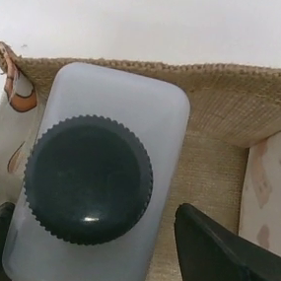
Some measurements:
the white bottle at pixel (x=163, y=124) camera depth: 0.118 m
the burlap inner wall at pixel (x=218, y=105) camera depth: 0.182 m
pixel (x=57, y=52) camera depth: 0.297 m
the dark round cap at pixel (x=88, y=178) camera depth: 0.101 m
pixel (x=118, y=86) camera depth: 0.121 m
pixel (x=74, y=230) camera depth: 0.099 m
